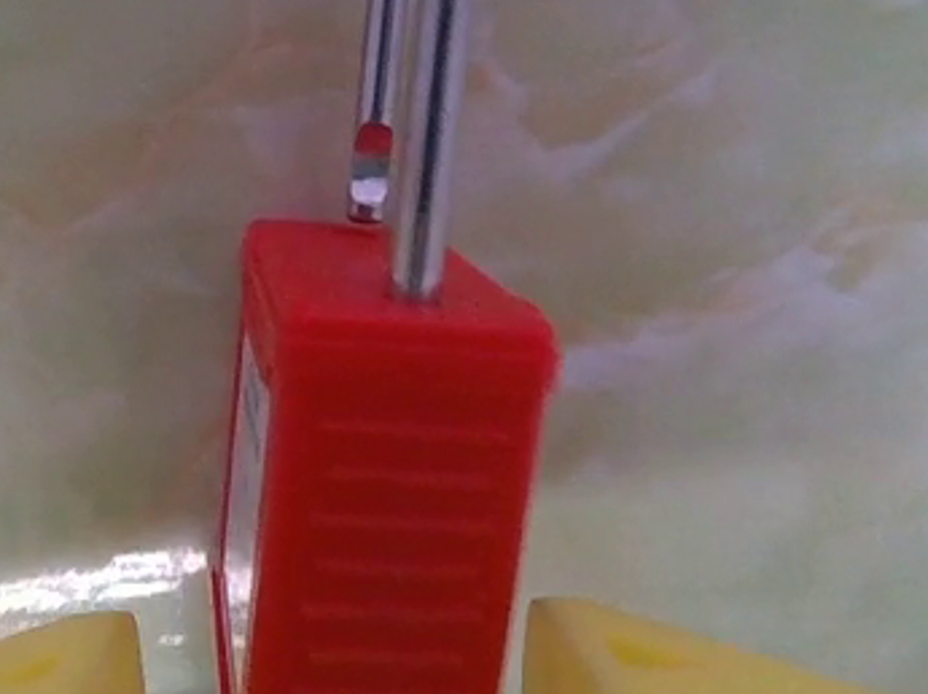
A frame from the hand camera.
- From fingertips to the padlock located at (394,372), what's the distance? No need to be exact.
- Estimated at 3 centimeters.
